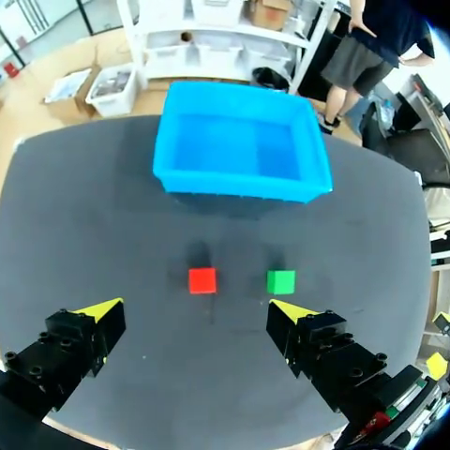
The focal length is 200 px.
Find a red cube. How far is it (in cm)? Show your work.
Location: (202, 278)
Endpoints: (189, 281), (216, 281)
Apparent span = 216 - 189 = 27 px
Physical span ≈ 3.2 cm
Distance = focal length * physical span / apparent span = 200 * 3.2 / 27 = 23.7 cm
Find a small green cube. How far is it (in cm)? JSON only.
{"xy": [279, 280], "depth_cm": 23.2}
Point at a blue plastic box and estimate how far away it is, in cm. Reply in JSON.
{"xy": [232, 140], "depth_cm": 29.6}
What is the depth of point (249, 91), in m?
0.243
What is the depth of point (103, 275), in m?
0.258
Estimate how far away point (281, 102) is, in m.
0.251
